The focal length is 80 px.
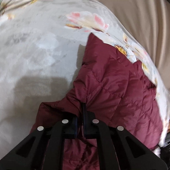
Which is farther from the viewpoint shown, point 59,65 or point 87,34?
point 87,34

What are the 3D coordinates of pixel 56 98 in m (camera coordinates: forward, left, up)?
(0.119, 0.044, -0.021)

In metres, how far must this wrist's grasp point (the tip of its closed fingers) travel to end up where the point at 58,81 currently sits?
0.06

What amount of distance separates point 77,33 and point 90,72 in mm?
153

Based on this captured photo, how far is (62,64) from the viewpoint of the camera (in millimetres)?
148

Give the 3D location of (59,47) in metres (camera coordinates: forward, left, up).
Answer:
(0.162, 0.057, 0.086)

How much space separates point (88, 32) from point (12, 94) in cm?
27.7

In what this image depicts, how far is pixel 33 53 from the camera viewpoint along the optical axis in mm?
127

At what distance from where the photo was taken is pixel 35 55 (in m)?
0.13

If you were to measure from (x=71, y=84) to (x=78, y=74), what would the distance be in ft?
0.07

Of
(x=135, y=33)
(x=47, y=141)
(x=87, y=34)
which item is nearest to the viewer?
(x=47, y=141)

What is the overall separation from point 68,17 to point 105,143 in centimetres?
36.0

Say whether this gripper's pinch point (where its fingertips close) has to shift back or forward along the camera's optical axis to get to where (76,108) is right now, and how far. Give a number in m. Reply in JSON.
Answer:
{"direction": "back", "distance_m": 0.025}

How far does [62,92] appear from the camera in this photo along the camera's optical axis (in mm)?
128

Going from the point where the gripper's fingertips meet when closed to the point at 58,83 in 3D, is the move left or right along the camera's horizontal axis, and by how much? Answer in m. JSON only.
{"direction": "left", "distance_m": 0.037}

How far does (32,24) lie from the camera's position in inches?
6.09

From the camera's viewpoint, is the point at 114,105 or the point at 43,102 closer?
the point at 43,102

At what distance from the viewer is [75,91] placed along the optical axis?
12.3 centimetres

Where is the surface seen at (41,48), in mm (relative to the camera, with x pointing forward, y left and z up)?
(139, 91, 77)

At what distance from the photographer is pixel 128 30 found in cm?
36.6

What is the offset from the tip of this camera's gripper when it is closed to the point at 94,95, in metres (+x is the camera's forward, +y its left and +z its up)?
(0.007, -0.024, 0.018)

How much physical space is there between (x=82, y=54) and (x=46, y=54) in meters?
0.08

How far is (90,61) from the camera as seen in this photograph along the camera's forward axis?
0.16 metres

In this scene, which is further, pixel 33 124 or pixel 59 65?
pixel 59 65

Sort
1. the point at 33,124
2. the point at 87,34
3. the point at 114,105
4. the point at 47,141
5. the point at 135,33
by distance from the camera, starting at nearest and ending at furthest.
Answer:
the point at 47,141, the point at 33,124, the point at 114,105, the point at 87,34, the point at 135,33

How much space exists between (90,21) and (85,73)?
28.2 centimetres

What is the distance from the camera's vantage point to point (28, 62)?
0.382 ft
